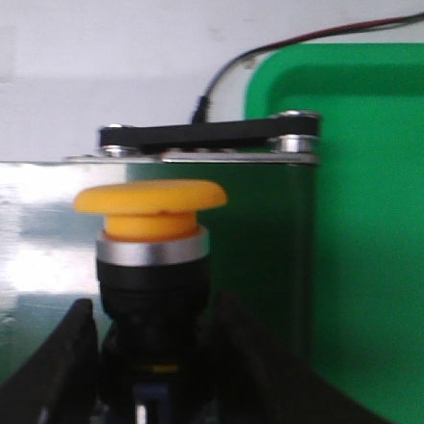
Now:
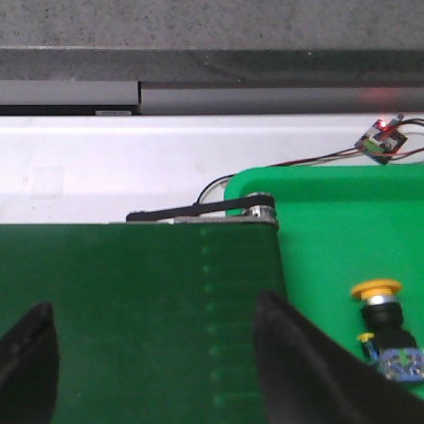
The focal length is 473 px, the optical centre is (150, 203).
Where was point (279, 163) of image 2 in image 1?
[340, 27]
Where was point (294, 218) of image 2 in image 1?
[347, 122]
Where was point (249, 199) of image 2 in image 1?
[281, 122]
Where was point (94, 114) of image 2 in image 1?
out of view
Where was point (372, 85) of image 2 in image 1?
out of view
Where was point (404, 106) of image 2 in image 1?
out of view
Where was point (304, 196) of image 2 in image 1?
[369, 88]
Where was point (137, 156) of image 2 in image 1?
[124, 12]
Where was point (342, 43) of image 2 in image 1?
out of view
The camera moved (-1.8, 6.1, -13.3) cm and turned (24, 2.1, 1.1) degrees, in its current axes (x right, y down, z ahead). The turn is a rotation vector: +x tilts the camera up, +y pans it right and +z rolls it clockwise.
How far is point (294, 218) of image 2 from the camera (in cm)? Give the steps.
Same point in image 1: (347, 122)
Lens distortion: small
With the camera's turn undone = (347, 122) rotated by (-24, -2.1, -1.1) degrees = (330, 319)
Shift in y = 319 - 218 = 101 px
Pixels from centre = 319 - 203 = 116 px
Depth = (focal length * move down - pixels from centre * move ahead) / shift = (473 * 6.1 - 116 * (-13.3)) / 101 = (2885.3 - (-1542.8)) / 101 = 4428.1 / 101 = 43.8 cm
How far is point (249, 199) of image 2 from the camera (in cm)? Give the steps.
Same point in image 1: (281, 122)
Lens distortion: small
With the camera's turn undone = (281, 122) rotated by (-24, -2.1, -1.1) degrees = (265, 321)
Shift in y = 321 - 199 = 122 px
Pixels from centre = 321 - 203 = 118 px
Depth = (focal length * move down - pixels from centre * move ahead) / shift = (473 * 6.1 - 118 * (-13.3)) / 122 = (2885.3 - (-1569.4)) / 122 = 4454.7 / 122 = 36.5 cm
